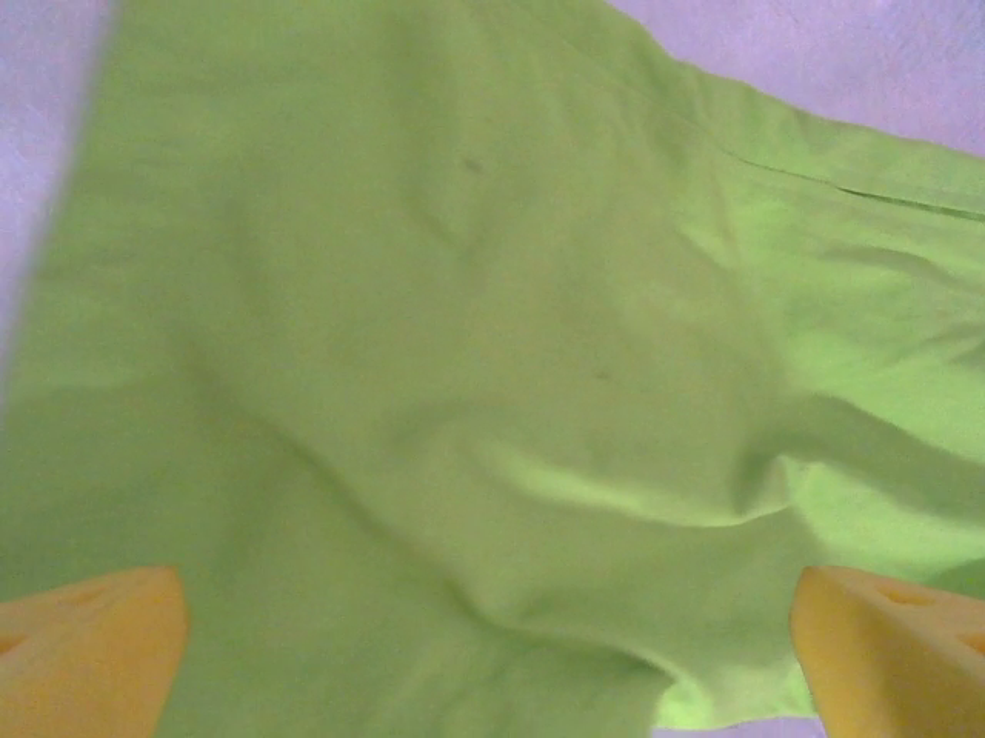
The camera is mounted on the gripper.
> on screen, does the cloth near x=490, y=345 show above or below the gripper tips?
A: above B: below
A: above
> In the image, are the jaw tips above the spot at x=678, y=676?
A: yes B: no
A: yes
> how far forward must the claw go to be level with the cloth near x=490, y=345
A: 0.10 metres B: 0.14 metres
B: 0.14 metres
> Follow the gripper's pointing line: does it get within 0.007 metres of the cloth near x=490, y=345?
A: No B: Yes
A: No
